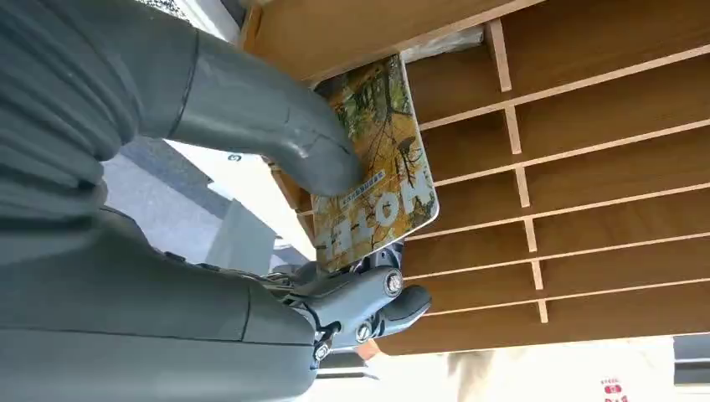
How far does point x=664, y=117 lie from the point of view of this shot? 13.7 centimetres
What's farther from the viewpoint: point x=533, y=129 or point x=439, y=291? Point x=439, y=291
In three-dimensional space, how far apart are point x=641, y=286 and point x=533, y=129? 9.9 centimetres
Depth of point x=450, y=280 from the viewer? 21.4 centimetres
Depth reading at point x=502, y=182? 18.0 centimetres
